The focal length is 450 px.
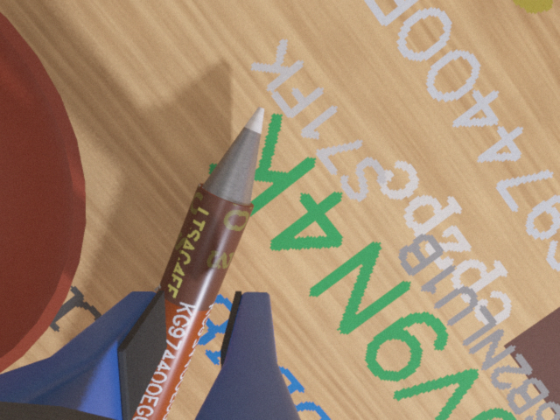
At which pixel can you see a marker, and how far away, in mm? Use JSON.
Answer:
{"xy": [202, 262], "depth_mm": 116}

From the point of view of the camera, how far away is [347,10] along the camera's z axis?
4.74 inches

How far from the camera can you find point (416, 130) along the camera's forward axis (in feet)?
0.414

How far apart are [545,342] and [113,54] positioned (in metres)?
0.153

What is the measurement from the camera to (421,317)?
13.6 cm

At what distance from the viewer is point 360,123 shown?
4.95 inches

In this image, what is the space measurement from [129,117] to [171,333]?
0.060 meters

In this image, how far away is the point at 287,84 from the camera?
0.123 meters

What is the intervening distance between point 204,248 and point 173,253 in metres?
0.010

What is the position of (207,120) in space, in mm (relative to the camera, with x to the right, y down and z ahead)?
(-20, -25, 125)

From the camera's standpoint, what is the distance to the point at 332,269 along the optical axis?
0.437ft

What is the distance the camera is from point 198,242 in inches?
4.52

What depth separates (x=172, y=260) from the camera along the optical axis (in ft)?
0.390

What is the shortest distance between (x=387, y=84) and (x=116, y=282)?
0.097 meters

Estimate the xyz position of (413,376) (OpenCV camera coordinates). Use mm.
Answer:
(42, 52, 140)
